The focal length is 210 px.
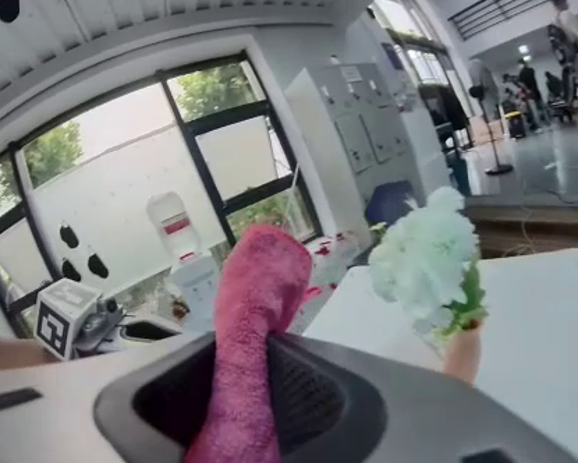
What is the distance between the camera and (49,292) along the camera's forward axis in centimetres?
14.0

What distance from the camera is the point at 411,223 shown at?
9.59 inches

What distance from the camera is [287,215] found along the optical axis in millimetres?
2255

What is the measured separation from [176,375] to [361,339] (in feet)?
1.542

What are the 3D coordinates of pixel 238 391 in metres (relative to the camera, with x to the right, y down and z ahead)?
(-0.019, 0.070, 0.078)

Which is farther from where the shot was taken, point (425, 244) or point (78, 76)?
point (78, 76)

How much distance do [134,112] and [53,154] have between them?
3.007 ft

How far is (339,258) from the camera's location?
168.3 cm

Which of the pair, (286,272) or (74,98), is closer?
(286,272)

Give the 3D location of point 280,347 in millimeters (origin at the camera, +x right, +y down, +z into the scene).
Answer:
(-2, 51, 86)

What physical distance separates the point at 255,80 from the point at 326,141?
1.116 m

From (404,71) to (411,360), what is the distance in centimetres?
377.4

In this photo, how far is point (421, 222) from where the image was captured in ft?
0.758

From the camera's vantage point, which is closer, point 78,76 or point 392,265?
point 392,265

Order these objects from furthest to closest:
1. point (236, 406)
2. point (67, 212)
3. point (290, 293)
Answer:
point (67, 212)
point (290, 293)
point (236, 406)

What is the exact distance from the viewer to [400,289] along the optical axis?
0.670 feet

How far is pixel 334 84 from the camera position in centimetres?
150.2

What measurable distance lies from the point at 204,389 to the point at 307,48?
2746mm

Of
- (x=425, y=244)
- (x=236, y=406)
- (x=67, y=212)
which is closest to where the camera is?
(x=236, y=406)

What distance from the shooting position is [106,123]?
4.515 ft

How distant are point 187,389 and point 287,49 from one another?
2.583 meters

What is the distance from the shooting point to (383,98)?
173.8 cm

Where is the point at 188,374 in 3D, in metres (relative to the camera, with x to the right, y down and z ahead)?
(-0.037, 0.057, 0.067)
